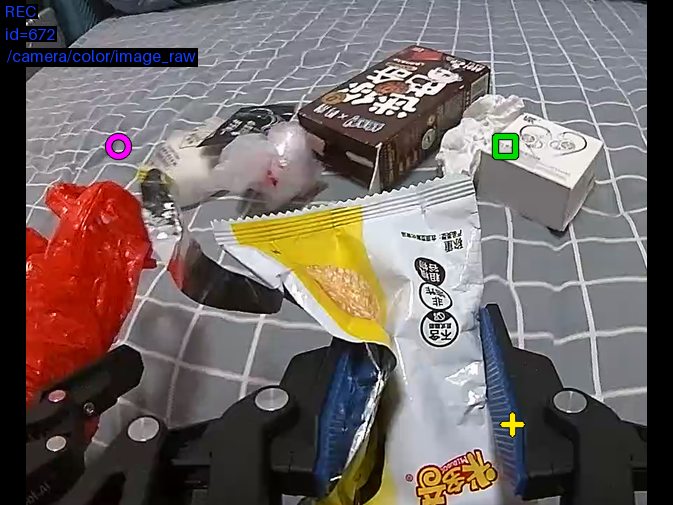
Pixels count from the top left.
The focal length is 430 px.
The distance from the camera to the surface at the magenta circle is 0.440 m.
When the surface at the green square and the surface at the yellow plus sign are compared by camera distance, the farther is the surface at the green square.
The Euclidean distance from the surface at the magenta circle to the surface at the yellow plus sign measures 0.488 m.
